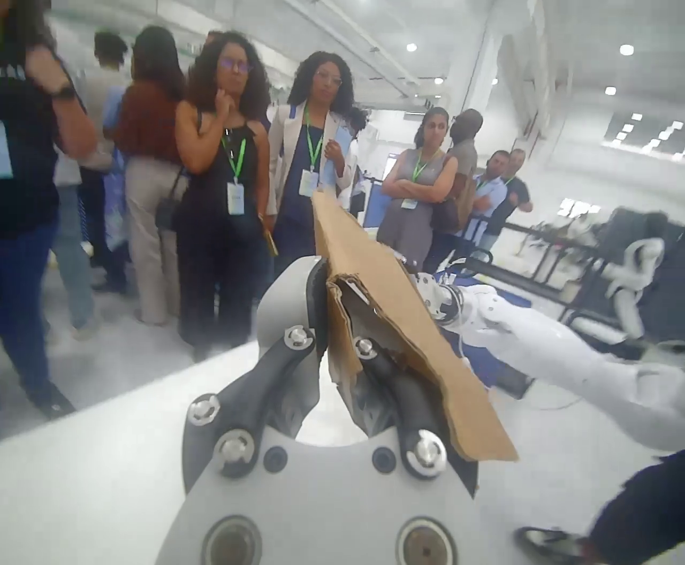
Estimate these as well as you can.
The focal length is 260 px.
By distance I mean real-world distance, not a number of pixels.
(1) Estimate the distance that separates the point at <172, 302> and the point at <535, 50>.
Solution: about 6.82 meters
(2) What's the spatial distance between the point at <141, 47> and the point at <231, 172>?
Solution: about 0.79 meters
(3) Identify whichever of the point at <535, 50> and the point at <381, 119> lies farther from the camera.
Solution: the point at <381, 119>
